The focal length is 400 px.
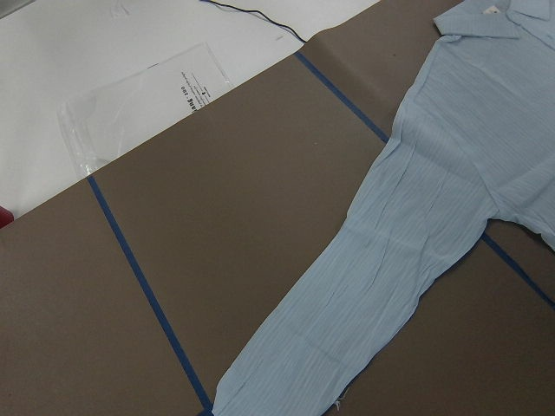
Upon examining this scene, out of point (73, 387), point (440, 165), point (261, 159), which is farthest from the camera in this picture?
point (261, 159)

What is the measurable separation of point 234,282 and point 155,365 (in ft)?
0.46

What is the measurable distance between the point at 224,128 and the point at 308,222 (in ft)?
0.70

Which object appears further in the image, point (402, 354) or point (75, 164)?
point (75, 164)

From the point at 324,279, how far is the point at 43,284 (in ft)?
1.28

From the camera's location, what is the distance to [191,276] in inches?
21.29

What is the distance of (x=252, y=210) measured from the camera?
0.57 metres

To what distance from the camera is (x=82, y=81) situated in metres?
0.87

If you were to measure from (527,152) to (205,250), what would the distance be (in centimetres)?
46.5

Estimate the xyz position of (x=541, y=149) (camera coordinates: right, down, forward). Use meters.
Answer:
(0.365, -0.084, 0.556)

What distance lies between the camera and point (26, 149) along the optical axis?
0.81 metres

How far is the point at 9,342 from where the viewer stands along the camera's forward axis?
0.53 meters

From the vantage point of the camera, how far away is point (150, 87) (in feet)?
2.76

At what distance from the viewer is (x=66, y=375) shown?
0.51 meters

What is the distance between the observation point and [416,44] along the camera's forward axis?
668 millimetres

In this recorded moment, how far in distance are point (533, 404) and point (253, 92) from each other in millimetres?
564

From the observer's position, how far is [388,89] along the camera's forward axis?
2.084 ft

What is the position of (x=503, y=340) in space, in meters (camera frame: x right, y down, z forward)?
(0.259, 0.149, 0.462)

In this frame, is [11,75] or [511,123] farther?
[11,75]

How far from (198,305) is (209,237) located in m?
0.09

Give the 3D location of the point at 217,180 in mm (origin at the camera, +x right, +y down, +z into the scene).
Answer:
(-90, -44, 600)

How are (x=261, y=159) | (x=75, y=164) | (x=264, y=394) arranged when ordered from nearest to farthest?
(x=264, y=394), (x=261, y=159), (x=75, y=164)

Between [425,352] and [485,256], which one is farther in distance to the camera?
[485,256]
